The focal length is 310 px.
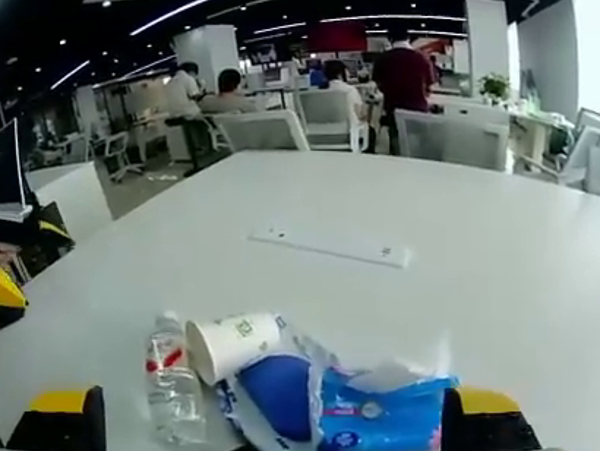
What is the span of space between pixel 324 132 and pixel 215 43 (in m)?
3.661

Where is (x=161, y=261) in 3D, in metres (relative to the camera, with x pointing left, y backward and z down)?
(0.267, -0.555, 0.067)

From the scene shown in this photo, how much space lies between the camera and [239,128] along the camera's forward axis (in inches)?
48.64

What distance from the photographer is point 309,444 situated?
0.220m

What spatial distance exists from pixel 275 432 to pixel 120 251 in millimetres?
550

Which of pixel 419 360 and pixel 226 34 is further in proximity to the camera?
pixel 226 34

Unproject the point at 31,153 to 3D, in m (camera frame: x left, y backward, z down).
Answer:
(4.545, -3.722, -1.413)

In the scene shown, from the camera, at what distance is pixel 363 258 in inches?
20.21

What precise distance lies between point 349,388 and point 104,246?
0.660 metres

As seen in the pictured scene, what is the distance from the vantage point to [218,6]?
14.293 ft

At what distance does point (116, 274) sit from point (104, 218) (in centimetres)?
175.5

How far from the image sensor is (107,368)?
32.5cm

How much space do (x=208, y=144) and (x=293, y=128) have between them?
260.7 centimetres

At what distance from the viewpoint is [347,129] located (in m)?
2.489

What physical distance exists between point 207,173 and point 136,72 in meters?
5.633

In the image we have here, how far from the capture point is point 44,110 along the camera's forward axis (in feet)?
13.012

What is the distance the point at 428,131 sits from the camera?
41.76 inches

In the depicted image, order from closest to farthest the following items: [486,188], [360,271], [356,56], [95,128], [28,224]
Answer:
1. [28,224]
2. [360,271]
3. [486,188]
4. [356,56]
5. [95,128]

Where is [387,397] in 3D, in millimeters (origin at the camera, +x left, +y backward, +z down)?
(-79, -230, 145)

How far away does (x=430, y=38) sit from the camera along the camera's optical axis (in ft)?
14.417

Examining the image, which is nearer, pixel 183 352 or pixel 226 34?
pixel 183 352

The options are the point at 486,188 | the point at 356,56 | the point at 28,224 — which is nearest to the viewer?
the point at 28,224

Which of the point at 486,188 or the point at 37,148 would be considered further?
the point at 37,148
